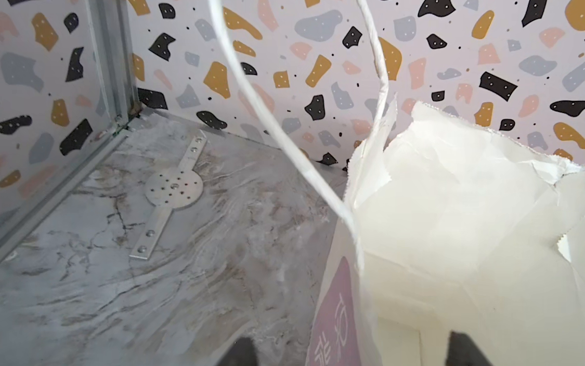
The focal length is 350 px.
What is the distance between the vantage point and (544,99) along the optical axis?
429 mm

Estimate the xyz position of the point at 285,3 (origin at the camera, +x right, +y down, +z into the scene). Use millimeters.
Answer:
(-6, -217, 447)

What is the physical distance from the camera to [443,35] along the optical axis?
415 mm

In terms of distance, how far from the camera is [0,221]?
1.577 ft

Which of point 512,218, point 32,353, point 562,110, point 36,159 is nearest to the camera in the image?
point 512,218

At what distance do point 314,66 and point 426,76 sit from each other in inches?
6.26

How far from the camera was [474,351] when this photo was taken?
74 mm

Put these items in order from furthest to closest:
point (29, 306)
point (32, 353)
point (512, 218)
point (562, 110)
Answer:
point (562, 110) > point (29, 306) > point (32, 353) > point (512, 218)

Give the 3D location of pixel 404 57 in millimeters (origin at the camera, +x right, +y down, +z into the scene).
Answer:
(155, -160, 448)

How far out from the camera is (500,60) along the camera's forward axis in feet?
1.36

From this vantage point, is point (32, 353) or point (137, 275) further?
point (137, 275)

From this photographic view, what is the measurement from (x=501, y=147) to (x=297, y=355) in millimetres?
276

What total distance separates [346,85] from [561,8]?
0.29 meters

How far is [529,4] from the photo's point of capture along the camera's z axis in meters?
0.36

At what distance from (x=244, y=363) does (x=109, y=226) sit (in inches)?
16.01

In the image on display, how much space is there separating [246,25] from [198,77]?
0.12 meters

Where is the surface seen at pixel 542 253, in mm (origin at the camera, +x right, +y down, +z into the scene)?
(184, 49, 230)

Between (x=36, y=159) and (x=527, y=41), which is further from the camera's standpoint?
(x=36, y=159)

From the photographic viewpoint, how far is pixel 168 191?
48.1cm

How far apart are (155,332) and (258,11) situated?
366 millimetres

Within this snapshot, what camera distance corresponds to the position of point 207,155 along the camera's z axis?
21.30 inches

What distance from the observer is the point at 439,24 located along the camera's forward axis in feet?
1.34
